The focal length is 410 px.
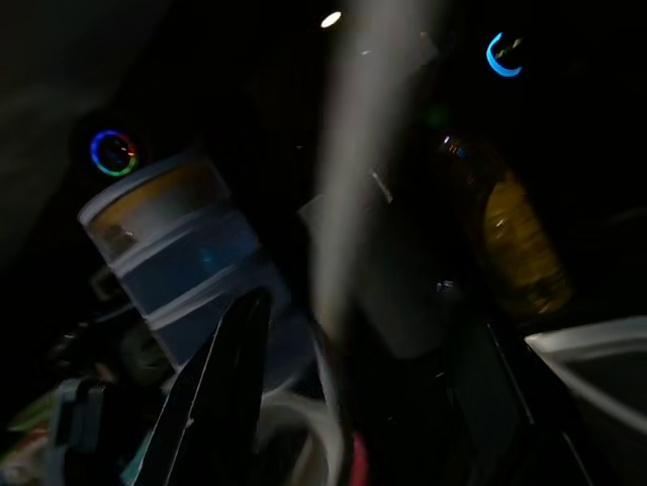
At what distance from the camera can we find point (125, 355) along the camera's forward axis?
83.6 centimetres

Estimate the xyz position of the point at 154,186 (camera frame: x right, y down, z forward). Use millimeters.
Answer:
(-265, -80, 635)

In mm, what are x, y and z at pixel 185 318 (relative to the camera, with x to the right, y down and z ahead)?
(-215, 125, 632)

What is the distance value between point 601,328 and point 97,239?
27.75 inches

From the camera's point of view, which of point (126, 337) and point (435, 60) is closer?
point (435, 60)

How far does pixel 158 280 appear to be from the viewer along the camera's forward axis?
63.3 centimetres

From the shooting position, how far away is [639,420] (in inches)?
14.36

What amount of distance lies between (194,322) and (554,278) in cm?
50.1

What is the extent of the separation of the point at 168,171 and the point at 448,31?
45.0cm

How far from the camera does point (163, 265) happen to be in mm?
626

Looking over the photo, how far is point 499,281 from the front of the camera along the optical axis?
1.645 feet

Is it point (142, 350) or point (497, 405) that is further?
point (142, 350)

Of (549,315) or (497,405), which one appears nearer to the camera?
(497,405)

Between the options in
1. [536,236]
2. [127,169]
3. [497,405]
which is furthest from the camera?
[127,169]

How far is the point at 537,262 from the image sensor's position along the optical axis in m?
0.46

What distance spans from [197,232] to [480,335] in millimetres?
595

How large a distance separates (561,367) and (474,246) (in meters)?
0.16

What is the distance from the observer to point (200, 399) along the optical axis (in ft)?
0.22

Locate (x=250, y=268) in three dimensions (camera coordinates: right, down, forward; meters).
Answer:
(-0.117, 0.049, 0.650)

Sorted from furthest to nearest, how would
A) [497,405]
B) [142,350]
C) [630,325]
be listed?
[142,350] → [630,325] → [497,405]

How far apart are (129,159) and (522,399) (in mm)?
779

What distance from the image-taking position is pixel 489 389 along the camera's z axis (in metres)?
0.08

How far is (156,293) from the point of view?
64.0 centimetres
